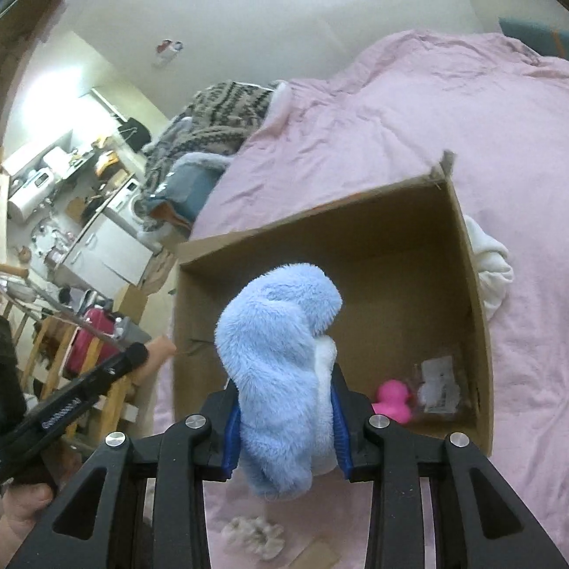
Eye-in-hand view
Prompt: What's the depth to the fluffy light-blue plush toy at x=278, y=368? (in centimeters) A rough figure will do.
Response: The camera is 9 cm from the fluffy light-blue plush toy at x=278, y=368.

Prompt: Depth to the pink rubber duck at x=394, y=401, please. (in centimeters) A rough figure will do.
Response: Roughly 21 cm.

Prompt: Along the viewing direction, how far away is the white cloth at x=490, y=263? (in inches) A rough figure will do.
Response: Estimated at 8 in.

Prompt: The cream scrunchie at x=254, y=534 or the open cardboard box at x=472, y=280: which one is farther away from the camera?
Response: It would be the cream scrunchie.

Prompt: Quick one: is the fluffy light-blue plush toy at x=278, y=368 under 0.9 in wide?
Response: No.

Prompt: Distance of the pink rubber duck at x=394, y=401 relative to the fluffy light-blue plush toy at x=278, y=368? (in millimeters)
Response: About 160 mm apart.

